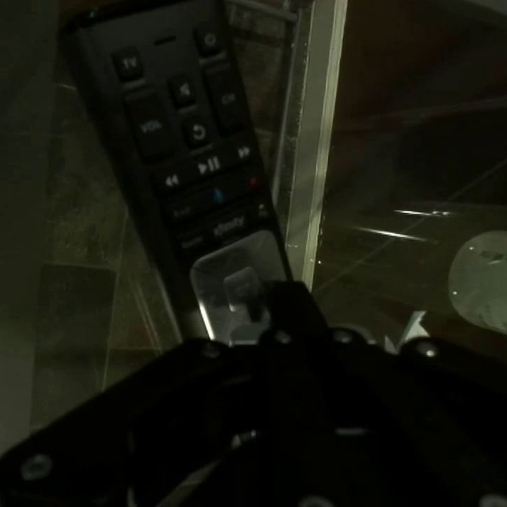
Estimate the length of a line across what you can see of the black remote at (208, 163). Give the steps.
Physical size ~ 4.5 cm
Edge pixels: (120, 186), (258, 151)
Apparent size = sqrt((258 - 120)**2 + (186 - 151)**2) = 142 px
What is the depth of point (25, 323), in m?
0.179
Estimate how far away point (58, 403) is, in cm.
18.8
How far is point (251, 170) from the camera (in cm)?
16.5
